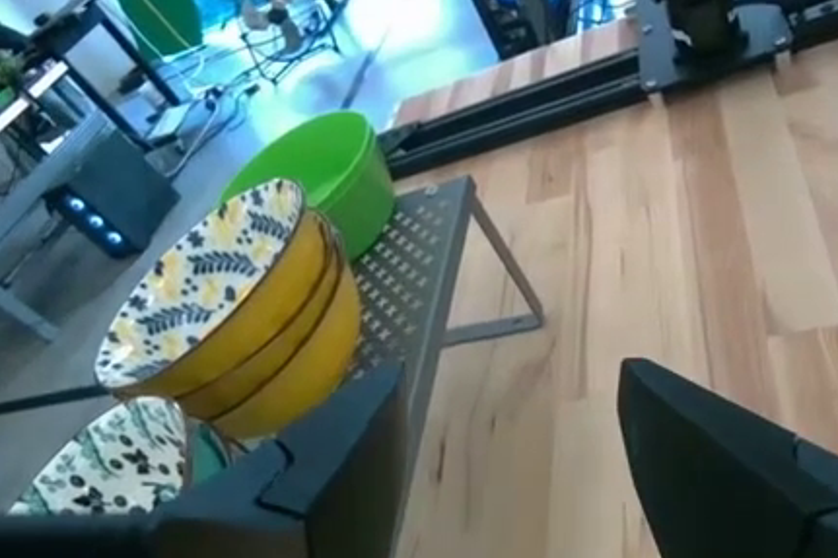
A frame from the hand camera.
Right now, the yellow bowls at (232,323) is sixteen centimetres from the gripper tips.
